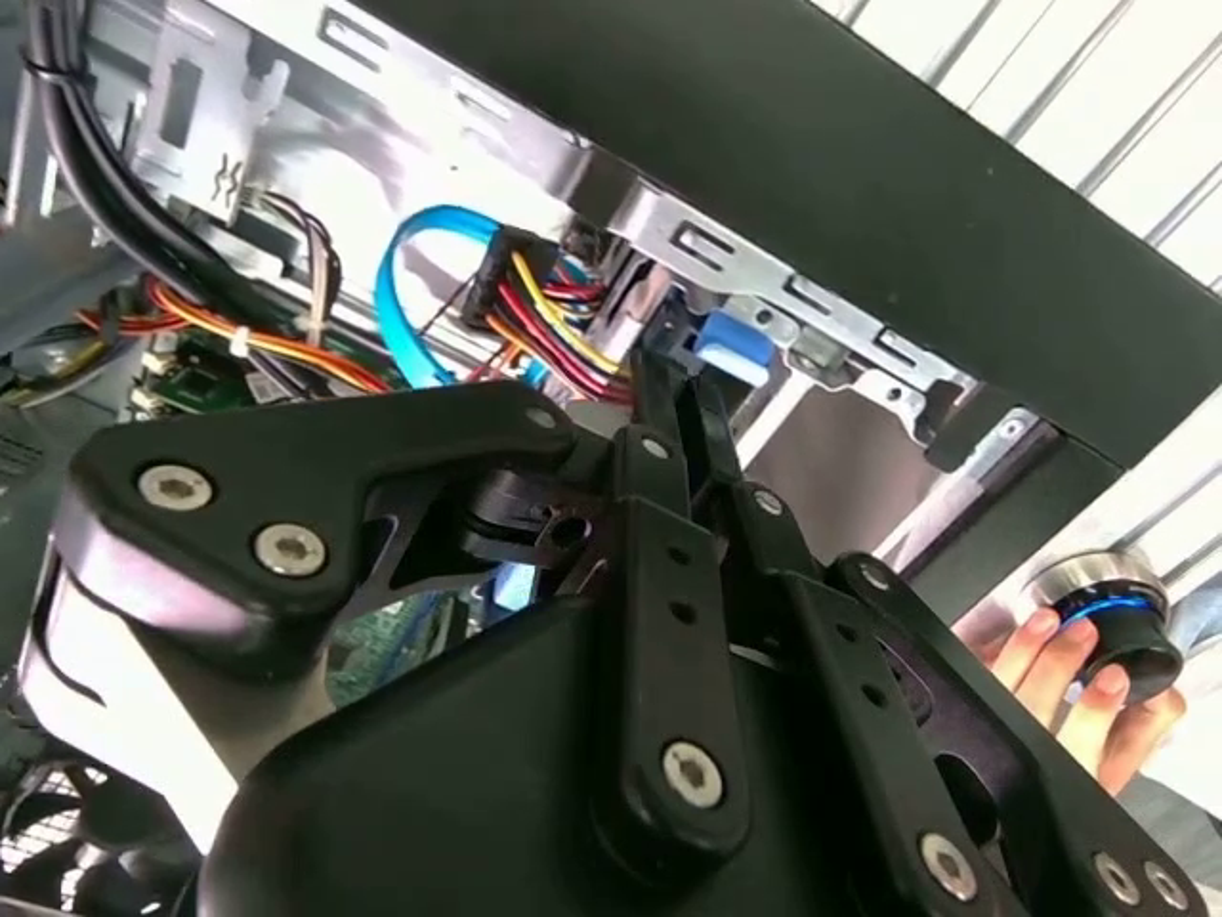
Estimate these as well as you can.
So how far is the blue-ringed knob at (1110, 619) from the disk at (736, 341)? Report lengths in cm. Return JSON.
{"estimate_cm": 32.2}
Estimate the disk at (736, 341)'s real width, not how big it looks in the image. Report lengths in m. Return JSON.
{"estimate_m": 0.011}
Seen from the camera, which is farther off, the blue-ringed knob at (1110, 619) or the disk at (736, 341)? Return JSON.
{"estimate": "blue-ringed knob"}
